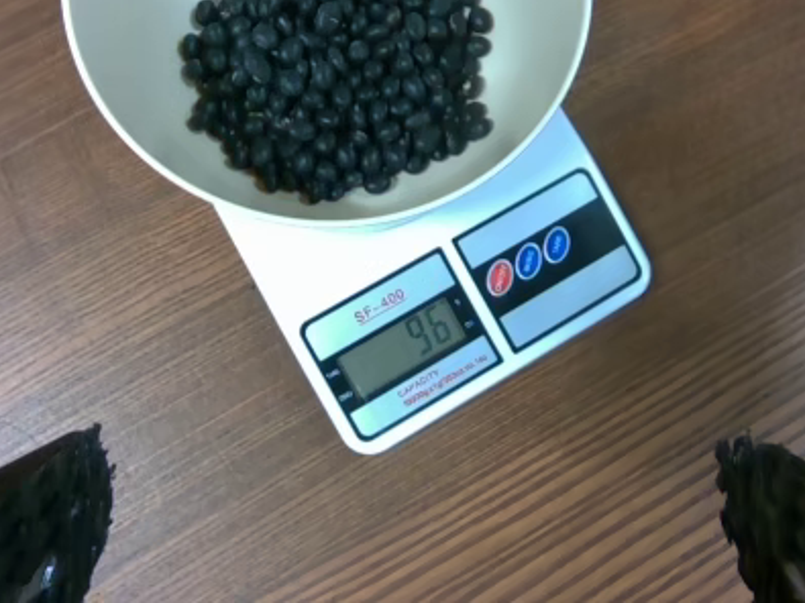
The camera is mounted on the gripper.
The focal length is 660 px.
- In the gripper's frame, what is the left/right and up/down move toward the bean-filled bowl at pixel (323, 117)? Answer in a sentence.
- In the plane normal to the approach direction, the tool must move to align with the bean-filled bowl at pixel (323, 117) by 4.1 centimeters left and 0.2 centimeters up.
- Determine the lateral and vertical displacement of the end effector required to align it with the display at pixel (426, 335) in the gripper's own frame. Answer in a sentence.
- The in-plane displacement from the gripper axis to the display at pixel (426, 335) amounts to 0.2 centimeters left and 8.7 centimeters down.
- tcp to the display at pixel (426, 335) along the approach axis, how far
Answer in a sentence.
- The fingertips would draw even with the display at pixel (426, 335) after a forward move of 16.2 centimeters.
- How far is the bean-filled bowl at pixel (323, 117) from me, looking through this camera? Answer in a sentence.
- The bean-filled bowl at pixel (323, 117) lies at roughly 25.4 centimeters from the camera.
